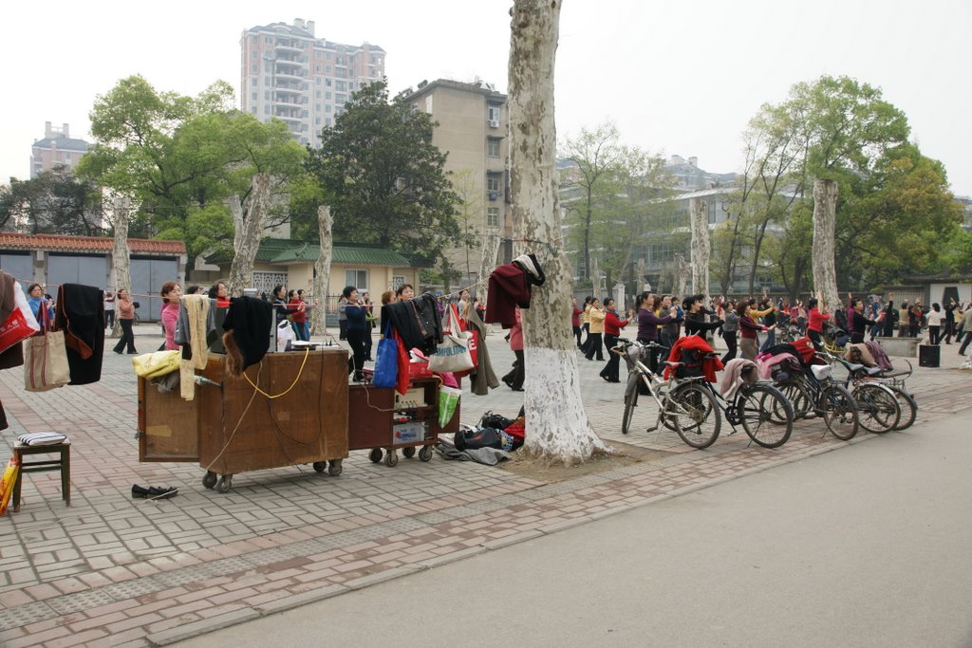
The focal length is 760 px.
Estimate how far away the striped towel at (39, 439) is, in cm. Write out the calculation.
Endpoints: (17, 440), (67, 436)
Physical span: about 38.5 cm
Apparent span = sqrt((67 - 17)^2 + (440 - 436)^2) = 50 px
Distance from the camera = focal length * physical span / apparent span = 760 * 38.5 / 50 = 585.2 cm
